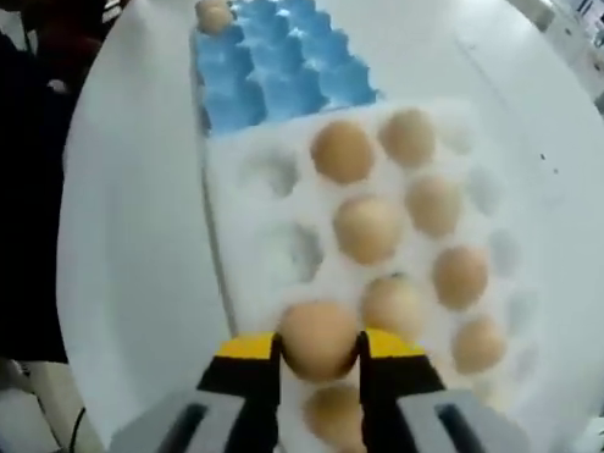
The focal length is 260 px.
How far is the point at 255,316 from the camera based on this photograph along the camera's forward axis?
5.48 inches

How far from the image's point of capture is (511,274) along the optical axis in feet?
0.50

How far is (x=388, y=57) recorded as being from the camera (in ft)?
0.76

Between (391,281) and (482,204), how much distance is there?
102mm

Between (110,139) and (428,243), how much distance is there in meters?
0.30

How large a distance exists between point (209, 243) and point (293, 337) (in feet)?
0.34

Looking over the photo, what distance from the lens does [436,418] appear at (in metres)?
0.05

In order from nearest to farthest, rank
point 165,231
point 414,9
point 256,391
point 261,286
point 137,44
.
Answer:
point 256,391 < point 261,286 < point 165,231 < point 137,44 < point 414,9

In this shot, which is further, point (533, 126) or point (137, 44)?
point (137, 44)

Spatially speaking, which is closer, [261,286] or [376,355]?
[376,355]

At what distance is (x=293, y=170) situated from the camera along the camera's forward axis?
0.16 meters

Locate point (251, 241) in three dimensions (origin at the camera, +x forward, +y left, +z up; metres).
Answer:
(0.150, 0.030, -0.009)

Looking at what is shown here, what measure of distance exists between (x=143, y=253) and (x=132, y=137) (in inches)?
4.63

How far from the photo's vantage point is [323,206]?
0.15 m

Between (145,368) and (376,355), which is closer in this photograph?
(376,355)

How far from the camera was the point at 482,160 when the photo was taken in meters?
0.17

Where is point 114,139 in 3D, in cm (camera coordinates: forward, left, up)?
(20.1, 19.6, 8.4)

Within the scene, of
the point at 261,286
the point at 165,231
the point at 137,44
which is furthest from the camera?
the point at 137,44

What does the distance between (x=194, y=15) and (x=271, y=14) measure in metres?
0.15

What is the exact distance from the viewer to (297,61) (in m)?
0.19

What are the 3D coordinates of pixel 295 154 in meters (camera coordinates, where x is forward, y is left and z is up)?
(0.163, 0.004, 0.047)

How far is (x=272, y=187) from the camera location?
6.22 inches

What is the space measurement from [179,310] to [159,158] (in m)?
0.13
